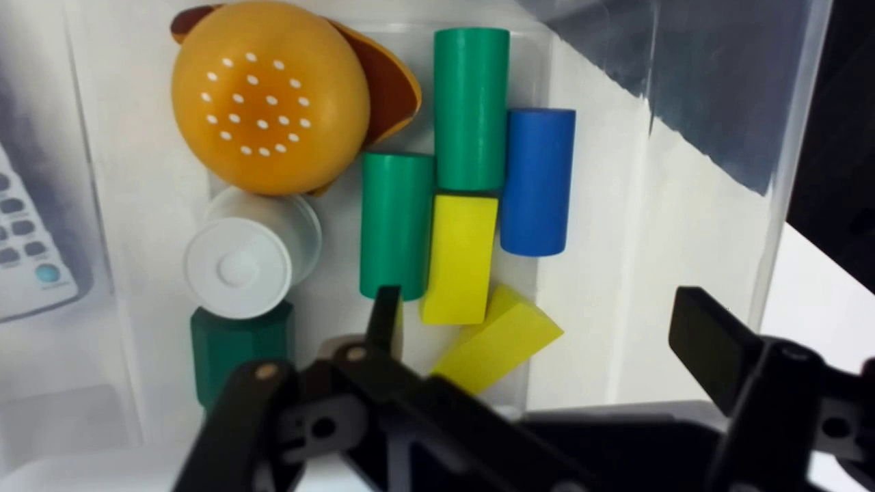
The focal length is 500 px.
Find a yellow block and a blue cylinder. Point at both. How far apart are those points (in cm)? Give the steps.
Yellow block: at (463, 229), depth ≈ 21.4 cm
Blue cylinder: at (536, 195), depth ≈ 20.6 cm
Offset across the image ≈ 3.3 cm
Depth offset = 21.4 - 20.6 = 0.8 cm
Distance = √(offset across the image² + depth offset²) = √(3.3² + 0.8²) = 3.4 cm
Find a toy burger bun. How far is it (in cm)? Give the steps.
Position in the image: (296, 93)
Edges: (173, 100), (420, 94)
Size in the image = √((420 - 173)² + (100 - 94)²) = 247 px
Actual size ≈ 8.7 cm
Distance = focal length × actual size / size in the image = 500 × 8.7 / 247 = 17.6 cm
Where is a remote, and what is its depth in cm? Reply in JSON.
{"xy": [37, 282], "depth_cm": 19.2}
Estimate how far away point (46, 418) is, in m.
0.229
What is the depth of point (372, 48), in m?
0.188
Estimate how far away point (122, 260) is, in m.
0.213
